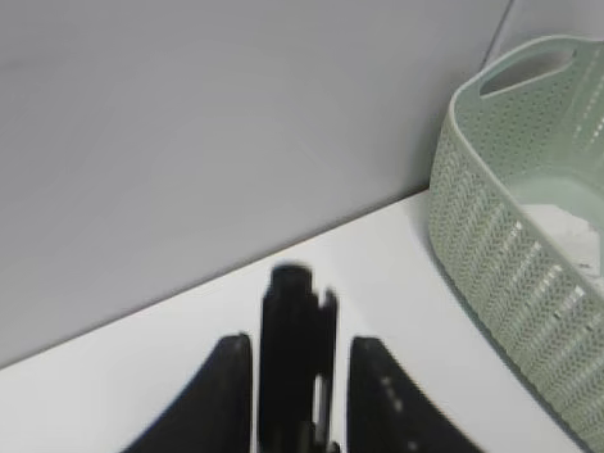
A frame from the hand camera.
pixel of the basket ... (x=541, y=300)
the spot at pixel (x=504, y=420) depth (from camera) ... 29.1 centimetres
